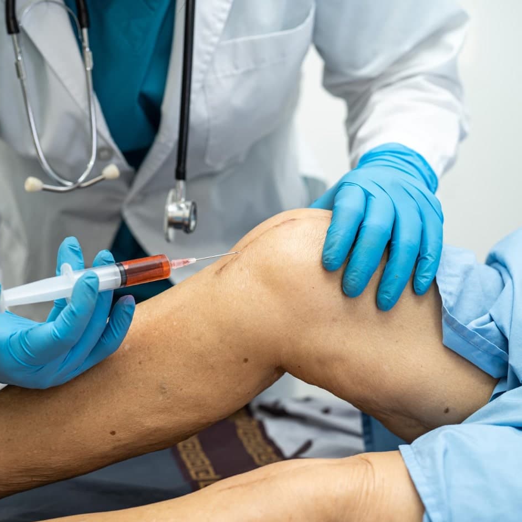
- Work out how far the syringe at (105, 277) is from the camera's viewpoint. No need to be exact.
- 74cm.
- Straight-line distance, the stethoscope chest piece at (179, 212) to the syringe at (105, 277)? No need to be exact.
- 20cm.
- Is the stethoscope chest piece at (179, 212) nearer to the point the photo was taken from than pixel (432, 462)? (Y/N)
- N.
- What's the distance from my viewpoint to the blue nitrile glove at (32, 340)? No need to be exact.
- 73cm.
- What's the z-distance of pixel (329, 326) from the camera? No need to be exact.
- 78cm.
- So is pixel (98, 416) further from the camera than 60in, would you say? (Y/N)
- N.
